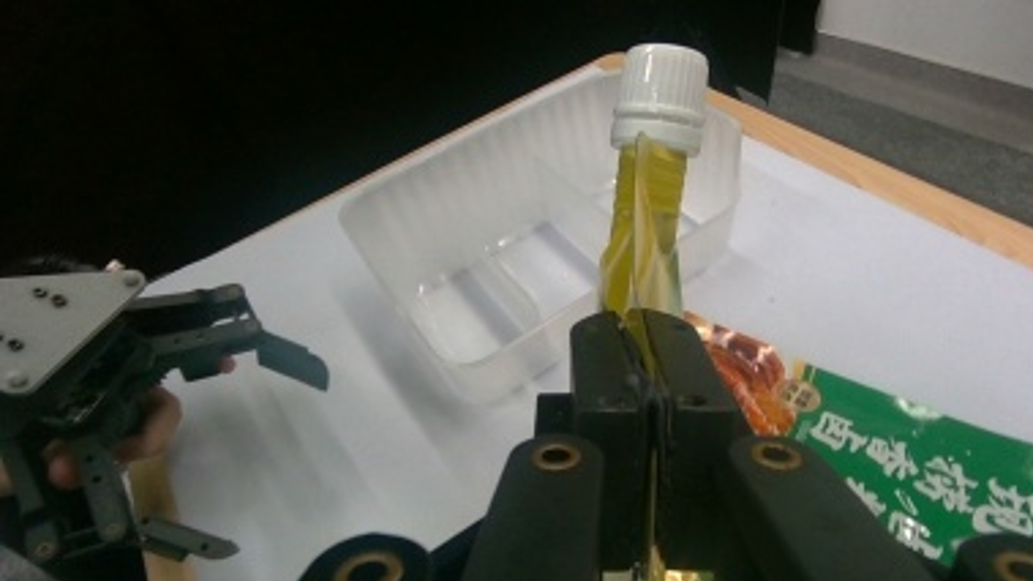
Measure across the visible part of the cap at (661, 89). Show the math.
Physical size ≈ 2.2 cm
Opposite edges: (656, 136), (667, 44)
Apparent size = sqrt((667 - 656)^2 + (136 - 44)^2) = 93 px
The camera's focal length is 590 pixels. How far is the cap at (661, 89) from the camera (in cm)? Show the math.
Distance from the camera = focal length * physical size / apparent size = 590 * 2.2 / 93 = 14.0 cm
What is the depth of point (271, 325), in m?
0.448
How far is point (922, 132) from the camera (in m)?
1.524
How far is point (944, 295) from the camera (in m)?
0.368
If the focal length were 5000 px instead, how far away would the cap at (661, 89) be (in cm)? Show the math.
Distance from the camera = focal length * physical size / apparent size = 5000 * 2.2 / 93 = 118.3 cm
